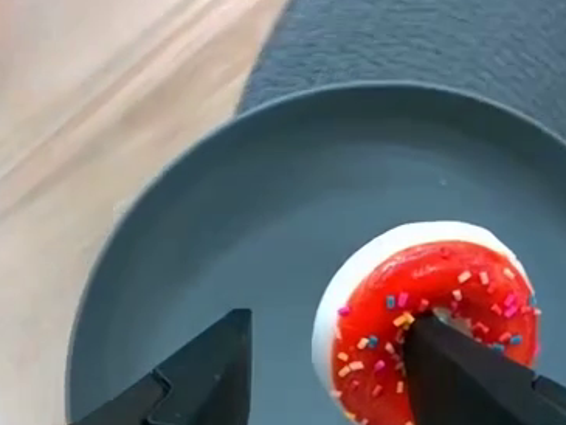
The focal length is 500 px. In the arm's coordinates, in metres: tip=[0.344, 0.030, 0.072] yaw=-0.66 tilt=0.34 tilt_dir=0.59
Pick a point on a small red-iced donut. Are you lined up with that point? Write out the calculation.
Small red-iced donut: at (436, 267)
Spot straight below the gripper: (337, 337)
Gap right in the image ≈ 0.016 m
Gap up in the image ≈ 0.016 m
Image right, in the arm's axes = (cos(yaw), sin(yaw)) = (cos(-0.66), sin(-0.66)) = (0.790, -0.613)
Image up, in the arm's axes = (-sin(yaw), cos(yaw)) = (0.613, 0.790)
Move = gap right × image right + gap up × image up = 0.016 × (0.790, -0.613) + 0.016 × (0.613, 0.790) = (0.022, 0.003) m
Target = tip + move = (0.344, 0.030) + (0.022, 0.003) = (0.366, 0.033) m
Length of the move = √(0.022² + 0.003²) = 0.022 m
Lined up (within 0.02 m)? 0.022 ≥ 0.02, so no
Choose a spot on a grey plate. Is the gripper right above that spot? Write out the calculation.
Grey plate: at (351, 160)
Spot straight below the gripper: (337, 337)
Gap right in the image ≈ 0.015 m
Gap up in the image ≈ 0.047 m
Image right, in the arm's axes = (cos(yaw), sin(yaw)) = (cos(-0.66), sin(-0.66)) = (0.790, -0.613)
Image up, in the arm's axes = (-sin(yaw), cos(yaw)) = (0.613, 0.790)
Move = gap right × image right + gap up × image up = 0.015 × (0.790, -0.613) + 0.047 × (0.613, 0.790) = (0.041, 0.028) m
Target = tip + move = (0.344, 0.030) + (0.041, 0.028) = (0.385, 0.058) m
Length of the move = √(0.041² + 0.028²) = 0.050 m
Lined up (within 0.02 m)? 0.050 ≥ 0.02, so no
